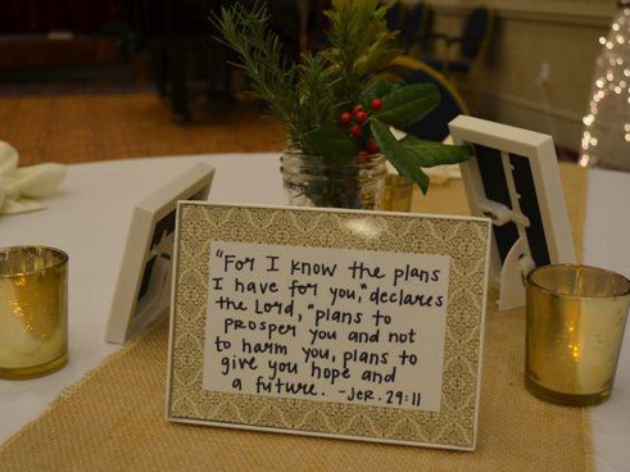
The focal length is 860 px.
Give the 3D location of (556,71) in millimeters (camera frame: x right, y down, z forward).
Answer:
(1534, -1048, 5446)

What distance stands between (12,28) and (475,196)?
370 inches

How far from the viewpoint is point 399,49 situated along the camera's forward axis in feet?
2.82

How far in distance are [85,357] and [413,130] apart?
128 centimetres

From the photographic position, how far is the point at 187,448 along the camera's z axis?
0.66 metres

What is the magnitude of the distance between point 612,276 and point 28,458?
502 millimetres

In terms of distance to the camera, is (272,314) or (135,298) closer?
(272,314)

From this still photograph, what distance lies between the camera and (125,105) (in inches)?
279

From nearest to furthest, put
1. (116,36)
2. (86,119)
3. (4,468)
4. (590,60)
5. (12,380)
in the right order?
(4,468), (12,380), (590,60), (86,119), (116,36)

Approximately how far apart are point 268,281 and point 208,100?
255 inches

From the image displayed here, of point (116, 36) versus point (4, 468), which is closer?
point (4, 468)

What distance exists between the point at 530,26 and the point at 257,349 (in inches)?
216

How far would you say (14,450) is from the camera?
2.16 ft

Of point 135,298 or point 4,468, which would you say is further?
point 135,298

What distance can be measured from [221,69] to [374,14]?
666 cm

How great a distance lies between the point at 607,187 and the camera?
1.49 metres

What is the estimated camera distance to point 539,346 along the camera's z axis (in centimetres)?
72

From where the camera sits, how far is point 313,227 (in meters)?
0.69

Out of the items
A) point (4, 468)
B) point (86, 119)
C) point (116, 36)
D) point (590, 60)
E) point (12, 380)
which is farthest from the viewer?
point (116, 36)

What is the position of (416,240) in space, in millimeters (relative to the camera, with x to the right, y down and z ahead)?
(80, 4, 672)

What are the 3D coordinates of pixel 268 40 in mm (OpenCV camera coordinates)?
(-44, -185, 813)

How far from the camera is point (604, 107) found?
13.8 ft

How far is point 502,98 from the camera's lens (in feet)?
20.3
